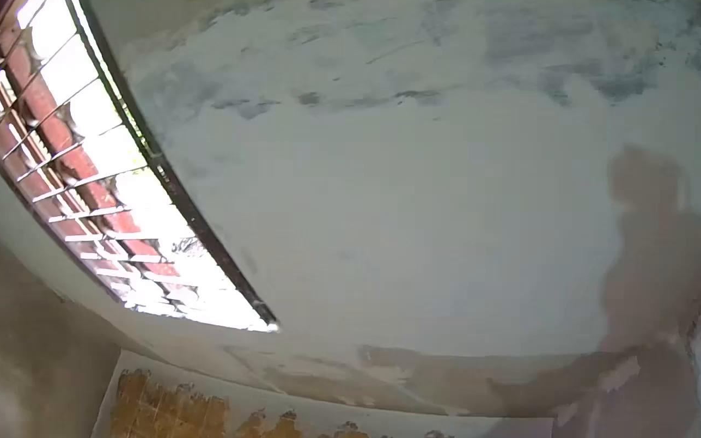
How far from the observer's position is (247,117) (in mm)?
404

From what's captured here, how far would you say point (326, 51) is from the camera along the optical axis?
0.318m

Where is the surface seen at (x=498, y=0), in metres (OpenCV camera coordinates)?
(0.131, -0.209, 0.240)

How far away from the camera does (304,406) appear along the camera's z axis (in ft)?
4.987

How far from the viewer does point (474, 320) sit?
0.657 m

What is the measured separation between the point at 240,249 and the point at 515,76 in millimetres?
552

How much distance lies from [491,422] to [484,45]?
1.669 m

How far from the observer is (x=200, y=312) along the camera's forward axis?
98.7cm

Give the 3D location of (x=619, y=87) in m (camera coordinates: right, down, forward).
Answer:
(0.286, -0.156, 0.254)

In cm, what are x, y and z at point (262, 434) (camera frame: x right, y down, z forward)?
(-47.6, 110.0, 143.7)

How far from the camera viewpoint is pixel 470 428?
1.324 meters

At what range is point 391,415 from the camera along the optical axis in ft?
4.723

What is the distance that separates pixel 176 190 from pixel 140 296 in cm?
81.4

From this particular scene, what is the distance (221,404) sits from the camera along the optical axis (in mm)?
1576

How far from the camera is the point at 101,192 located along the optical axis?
2.322 feet

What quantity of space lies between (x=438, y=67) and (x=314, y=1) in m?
0.141
